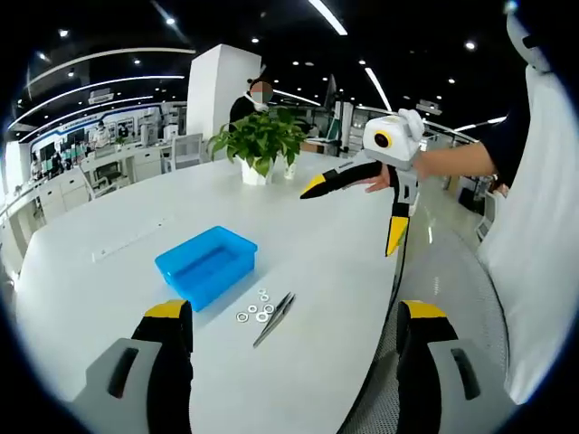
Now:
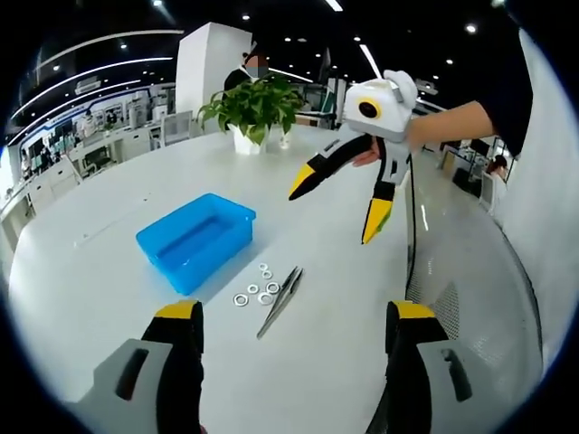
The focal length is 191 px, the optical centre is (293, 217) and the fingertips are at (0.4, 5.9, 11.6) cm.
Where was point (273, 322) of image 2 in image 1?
[267, 335]
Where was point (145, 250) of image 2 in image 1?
[162, 272]
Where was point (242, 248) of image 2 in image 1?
[245, 275]
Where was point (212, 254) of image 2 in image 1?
[220, 280]
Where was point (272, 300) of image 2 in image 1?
[268, 319]
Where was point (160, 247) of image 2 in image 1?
[175, 270]
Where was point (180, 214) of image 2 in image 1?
[193, 243]
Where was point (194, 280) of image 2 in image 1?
[203, 299]
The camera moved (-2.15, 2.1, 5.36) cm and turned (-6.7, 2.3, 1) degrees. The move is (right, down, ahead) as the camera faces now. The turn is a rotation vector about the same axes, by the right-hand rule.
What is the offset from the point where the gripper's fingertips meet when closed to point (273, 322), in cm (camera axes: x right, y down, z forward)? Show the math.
Match in image 1: (267, 335)
Lens distortion: too large to triangulate
Depth ≈ 20.1 cm
Right of the camera ≈ -2.4 cm
Down from the camera ≈ 12.4 cm
From the fingertips = (right, down, depth) - fingertips = (-2.4, 12.4, 20.1) - (0.4, 5.9, 11.6) = (-2.8, 6.5, 8.5) cm
Between the fingers? no
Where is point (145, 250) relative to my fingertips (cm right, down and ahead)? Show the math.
Match in image 1: (162, 272)
Lens distortion: too large to triangulate
Depth ≈ 19.7 cm
Right of the camera ≈ -19.9 cm
Down from the camera ≈ 4.5 cm
From the fingertips = (right, down, depth) - fingertips = (-19.9, 4.5, 19.7) - (0.4, 5.9, 11.6) = (-20.3, -1.4, 8.1) cm
Between the fingers? no
